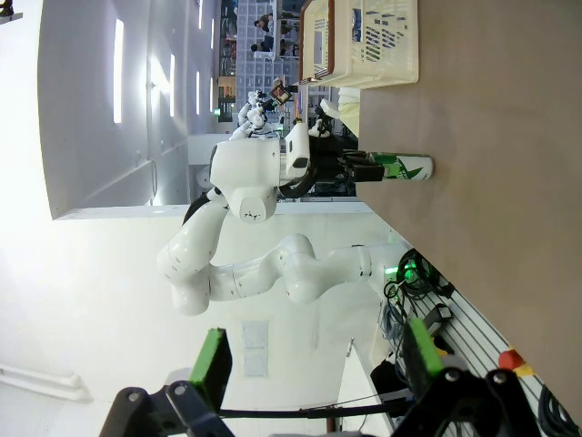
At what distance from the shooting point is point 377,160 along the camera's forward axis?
577 mm

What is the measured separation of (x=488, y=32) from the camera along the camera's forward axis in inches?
14.82

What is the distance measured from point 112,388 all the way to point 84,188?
158.5cm

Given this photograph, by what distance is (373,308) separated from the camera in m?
2.17

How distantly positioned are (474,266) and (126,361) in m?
2.38

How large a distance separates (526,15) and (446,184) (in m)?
0.33

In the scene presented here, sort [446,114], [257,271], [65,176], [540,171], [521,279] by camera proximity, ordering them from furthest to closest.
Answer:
[65,176], [257,271], [446,114], [521,279], [540,171]

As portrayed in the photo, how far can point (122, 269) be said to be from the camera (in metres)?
1.83

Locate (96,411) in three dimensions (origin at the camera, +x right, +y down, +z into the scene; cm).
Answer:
(-170.7, 159.0, 215.1)

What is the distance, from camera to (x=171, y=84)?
160.71 inches

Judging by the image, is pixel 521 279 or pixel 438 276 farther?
pixel 438 276

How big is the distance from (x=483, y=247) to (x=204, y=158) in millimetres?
5255

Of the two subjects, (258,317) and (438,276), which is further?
(258,317)

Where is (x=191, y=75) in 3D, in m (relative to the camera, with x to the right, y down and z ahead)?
(-1.698, -2.457, 4.827)

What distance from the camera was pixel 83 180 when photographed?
6.883ft

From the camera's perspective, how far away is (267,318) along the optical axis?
208.1 cm

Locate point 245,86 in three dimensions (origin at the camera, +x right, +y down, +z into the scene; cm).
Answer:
(-89.0, -245.1, 544.3)

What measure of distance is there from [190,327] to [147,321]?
293 mm

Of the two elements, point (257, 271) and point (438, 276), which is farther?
point (257, 271)

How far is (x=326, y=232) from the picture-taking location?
1930mm

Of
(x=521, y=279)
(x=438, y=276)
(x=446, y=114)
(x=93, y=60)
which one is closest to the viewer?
(x=521, y=279)

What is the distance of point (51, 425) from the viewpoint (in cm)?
186.6

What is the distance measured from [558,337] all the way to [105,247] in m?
2.09
